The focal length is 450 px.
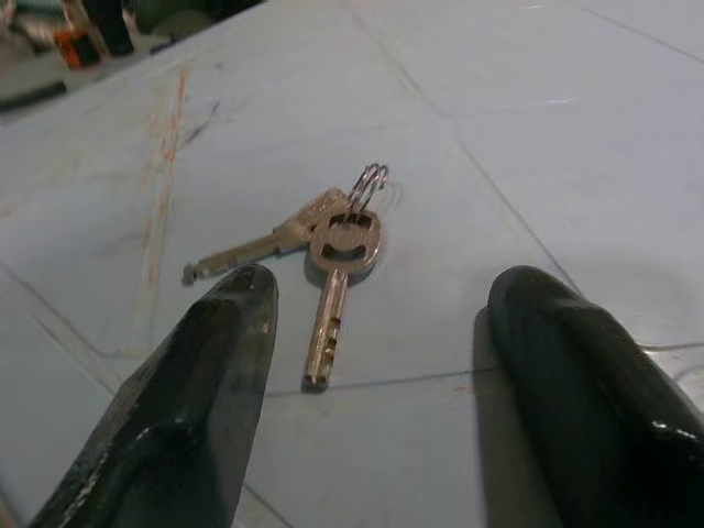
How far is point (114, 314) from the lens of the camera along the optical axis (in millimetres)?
117

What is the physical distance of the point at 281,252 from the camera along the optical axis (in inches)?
4.95

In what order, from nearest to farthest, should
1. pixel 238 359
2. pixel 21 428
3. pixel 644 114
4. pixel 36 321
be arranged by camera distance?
pixel 238 359, pixel 21 428, pixel 36 321, pixel 644 114

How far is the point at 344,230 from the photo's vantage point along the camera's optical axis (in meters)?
0.12

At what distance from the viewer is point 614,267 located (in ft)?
0.34

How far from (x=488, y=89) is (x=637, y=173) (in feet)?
0.24

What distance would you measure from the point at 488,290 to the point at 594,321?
0.04 metres

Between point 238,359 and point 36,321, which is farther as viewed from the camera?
point 36,321

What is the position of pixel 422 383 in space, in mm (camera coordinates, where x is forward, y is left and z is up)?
(93, -16, -26)

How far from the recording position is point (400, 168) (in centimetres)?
14.6

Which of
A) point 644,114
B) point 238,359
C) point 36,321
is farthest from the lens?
point 644,114

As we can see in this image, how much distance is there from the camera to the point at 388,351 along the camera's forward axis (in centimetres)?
9.9

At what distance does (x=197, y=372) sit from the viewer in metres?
0.06

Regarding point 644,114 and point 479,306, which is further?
point 644,114

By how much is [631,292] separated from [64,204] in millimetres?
182

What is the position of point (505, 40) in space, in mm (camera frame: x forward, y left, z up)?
(215, -77, 106)

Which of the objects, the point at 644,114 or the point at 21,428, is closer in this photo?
the point at 21,428

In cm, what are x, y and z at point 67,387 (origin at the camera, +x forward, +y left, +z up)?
(10.1, 6.5, -3.0)

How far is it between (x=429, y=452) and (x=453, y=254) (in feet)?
0.17

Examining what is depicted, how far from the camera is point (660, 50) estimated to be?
0.18 m

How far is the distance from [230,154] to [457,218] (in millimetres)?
93

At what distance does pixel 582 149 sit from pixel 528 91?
1.75 inches

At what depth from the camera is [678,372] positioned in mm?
81
